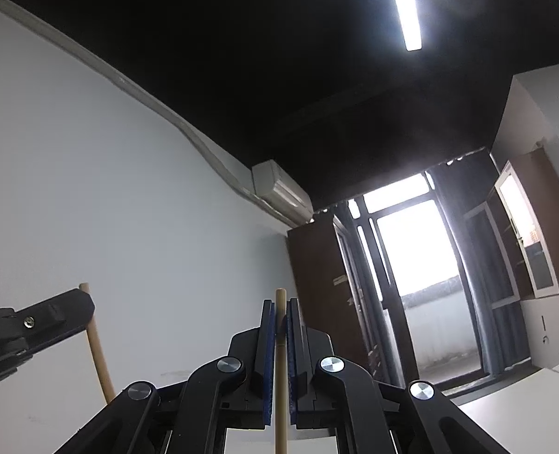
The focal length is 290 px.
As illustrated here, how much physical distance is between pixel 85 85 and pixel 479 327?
360.9 centimetres

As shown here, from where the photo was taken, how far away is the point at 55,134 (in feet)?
2.493

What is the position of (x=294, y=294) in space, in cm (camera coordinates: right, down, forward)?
(12.3, 54.0, 225.8)

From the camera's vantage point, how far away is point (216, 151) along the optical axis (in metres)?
1.866

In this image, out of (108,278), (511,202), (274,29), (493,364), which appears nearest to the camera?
(108,278)

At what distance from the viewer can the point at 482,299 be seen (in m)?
2.287

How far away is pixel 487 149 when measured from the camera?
2.572 metres

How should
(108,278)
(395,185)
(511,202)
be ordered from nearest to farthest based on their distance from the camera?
(108,278) < (511,202) < (395,185)

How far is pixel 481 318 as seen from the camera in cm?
223.8

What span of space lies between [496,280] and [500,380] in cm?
103.3

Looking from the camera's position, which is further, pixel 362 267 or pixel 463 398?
pixel 362 267

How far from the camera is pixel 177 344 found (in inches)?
39.76

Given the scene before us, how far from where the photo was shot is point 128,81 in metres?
1.203

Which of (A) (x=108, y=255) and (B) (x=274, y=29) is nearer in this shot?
(A) (x=108, y=255)

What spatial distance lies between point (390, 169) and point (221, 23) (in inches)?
92.54

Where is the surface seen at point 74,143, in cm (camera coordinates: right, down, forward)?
(-77.9, -32.9, 84.5)

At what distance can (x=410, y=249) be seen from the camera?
3.014 m

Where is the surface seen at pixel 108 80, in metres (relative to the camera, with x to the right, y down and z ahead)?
(-0.846, -0.740, 1.091)

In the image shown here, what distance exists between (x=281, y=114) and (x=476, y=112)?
6.444ft

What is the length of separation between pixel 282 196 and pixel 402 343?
2.060 meters

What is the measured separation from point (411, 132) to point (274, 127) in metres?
1.371

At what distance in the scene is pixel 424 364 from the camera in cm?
262.7

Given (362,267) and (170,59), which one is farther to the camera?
(362,267)
